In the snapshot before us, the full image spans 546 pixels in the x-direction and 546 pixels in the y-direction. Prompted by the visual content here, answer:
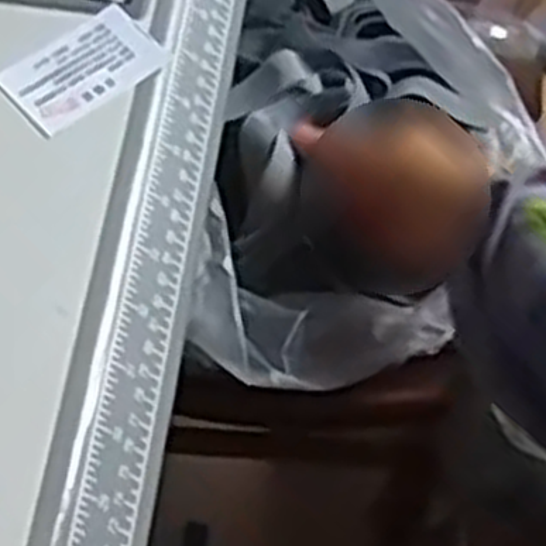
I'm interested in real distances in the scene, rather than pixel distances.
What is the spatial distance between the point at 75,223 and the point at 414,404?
1.328 ft

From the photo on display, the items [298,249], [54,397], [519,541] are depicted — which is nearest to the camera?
[54,397]

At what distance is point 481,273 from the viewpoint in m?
0.512

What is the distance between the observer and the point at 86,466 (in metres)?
0.381

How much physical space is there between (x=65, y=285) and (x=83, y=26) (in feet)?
0.416

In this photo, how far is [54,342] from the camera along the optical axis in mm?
398

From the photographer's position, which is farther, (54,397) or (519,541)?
(519,541)

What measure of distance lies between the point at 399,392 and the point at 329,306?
0.166 meters

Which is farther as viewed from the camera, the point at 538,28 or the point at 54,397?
the point at 538,28

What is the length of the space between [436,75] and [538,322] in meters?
0.248

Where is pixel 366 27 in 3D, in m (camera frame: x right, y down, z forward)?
(0.058, -0.155, 0.722)

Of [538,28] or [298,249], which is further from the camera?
[538,28]

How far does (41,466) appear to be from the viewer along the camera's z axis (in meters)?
0.372

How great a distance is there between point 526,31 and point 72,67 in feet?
1.936

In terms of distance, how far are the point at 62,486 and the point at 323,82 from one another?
0.373 m

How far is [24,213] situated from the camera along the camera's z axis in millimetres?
426

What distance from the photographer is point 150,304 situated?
0.424 meters

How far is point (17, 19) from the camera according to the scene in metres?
0.474

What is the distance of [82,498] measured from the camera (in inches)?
14.78

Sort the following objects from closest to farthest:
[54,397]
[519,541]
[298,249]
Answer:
[54,397] < [298,249] < [519,541]

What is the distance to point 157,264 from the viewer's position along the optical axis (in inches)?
17.03

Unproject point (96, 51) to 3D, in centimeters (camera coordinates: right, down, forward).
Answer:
(-7.4, -9.3, 46.8)

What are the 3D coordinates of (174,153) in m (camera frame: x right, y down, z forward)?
(-0.040, -0.049, 0.459)
